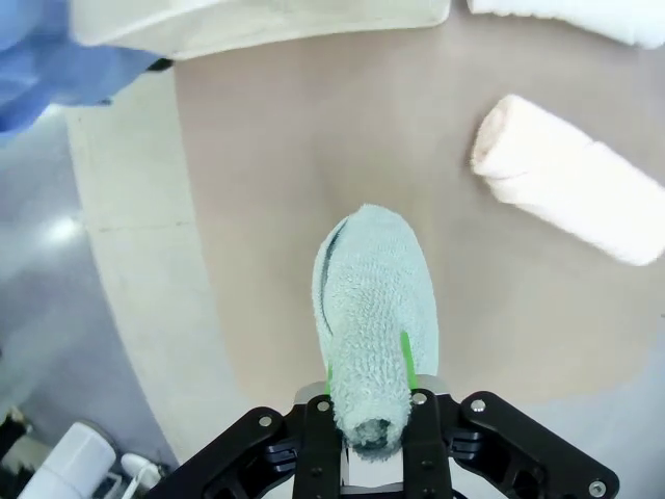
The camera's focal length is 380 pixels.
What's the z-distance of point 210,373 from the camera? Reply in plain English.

The image puts point 210,373 at a depth of 163.7 centimetres.

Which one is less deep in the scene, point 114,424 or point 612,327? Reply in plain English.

When point 114,424 and point 612,327 are compared by distance to the camera, the closer is point 612,327.

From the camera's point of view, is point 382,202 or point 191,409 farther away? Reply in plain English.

For point 191,409 versus point 382,202, the deeper object is point 191,409.

